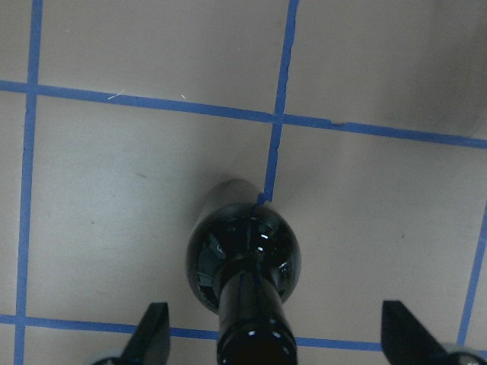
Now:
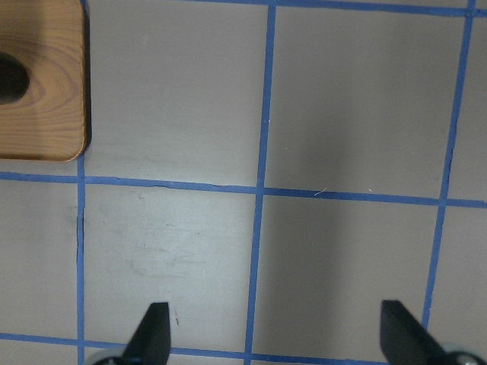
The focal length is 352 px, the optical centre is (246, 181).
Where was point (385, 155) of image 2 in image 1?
[203, 50]
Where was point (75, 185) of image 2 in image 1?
out of view
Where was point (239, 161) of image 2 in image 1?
[1, 45]
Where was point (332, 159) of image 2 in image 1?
[133, 50]
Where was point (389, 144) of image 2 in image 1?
[209, 35]
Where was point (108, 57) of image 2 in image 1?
out of view
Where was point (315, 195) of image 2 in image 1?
[109, 99]
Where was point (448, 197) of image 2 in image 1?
[285, 112]
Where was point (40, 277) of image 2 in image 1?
out of view
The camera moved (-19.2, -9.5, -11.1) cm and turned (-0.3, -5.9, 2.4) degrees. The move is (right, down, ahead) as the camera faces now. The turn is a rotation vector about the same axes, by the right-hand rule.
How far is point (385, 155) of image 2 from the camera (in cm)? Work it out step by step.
In image 1: (203, 50)
Lens distortion: small
Corrected for the turn = (203, 50) rotated by (0.3, 5.9, -2.4) degrees = (234, 50)
Shift in x = 234 − 385 = -151 px
Pixels from centre = 234 − 246 = -12 px
Depth = (focal length × move right − pixels from centre × move ahead) ÷ shift = (352 × (-19.2) − (-12) × (-11.1)) ÷ (-151) = (-6758.4 − 133.2) ÷ (-151) = -6891.6 ÷ (-151) = 45.6 cm
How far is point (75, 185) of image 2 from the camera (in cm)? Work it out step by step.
In image 1: out of view, so can't triangulate
Depth by eye ≈ 47.5 cm
